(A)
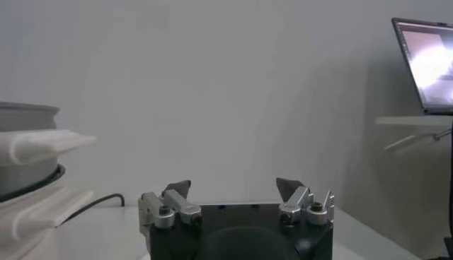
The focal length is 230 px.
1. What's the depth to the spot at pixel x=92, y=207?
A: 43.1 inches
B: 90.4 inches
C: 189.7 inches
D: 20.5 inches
D: 20.5 inches
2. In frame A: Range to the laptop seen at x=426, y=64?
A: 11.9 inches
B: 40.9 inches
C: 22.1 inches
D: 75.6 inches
C: 22.1 inches
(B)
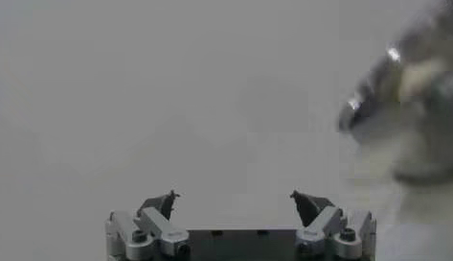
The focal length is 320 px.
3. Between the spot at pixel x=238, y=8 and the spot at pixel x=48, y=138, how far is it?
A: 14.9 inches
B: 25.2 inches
A: 14.9 inches
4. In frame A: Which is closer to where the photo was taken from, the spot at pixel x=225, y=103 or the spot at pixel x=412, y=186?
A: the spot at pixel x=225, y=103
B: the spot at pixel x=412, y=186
A: the spot at pixel x=225, y=103
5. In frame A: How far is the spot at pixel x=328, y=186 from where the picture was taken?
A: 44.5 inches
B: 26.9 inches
B: 26.9 inches
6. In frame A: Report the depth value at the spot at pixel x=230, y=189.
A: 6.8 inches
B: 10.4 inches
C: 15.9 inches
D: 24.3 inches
D: 24.3 inches
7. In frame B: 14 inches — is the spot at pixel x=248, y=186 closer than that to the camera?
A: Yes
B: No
B: No
